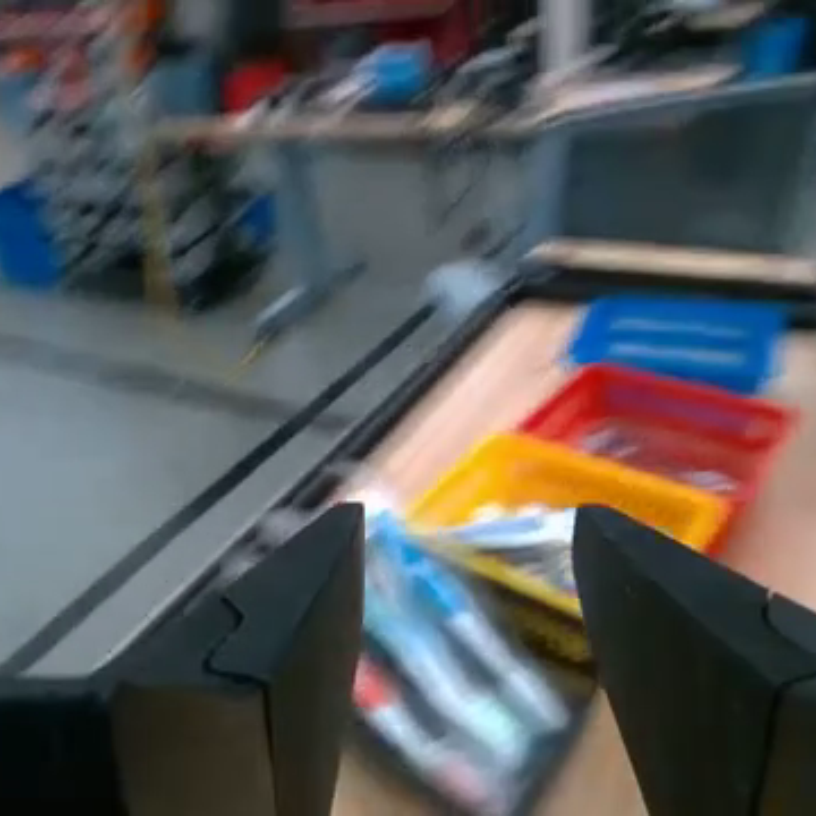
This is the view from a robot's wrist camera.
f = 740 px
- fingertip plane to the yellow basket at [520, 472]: 0.350 meters
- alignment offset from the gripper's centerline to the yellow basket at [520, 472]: Right: 0.063 meters and down: 0.147 meters
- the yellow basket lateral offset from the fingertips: Right: 0.063 meters
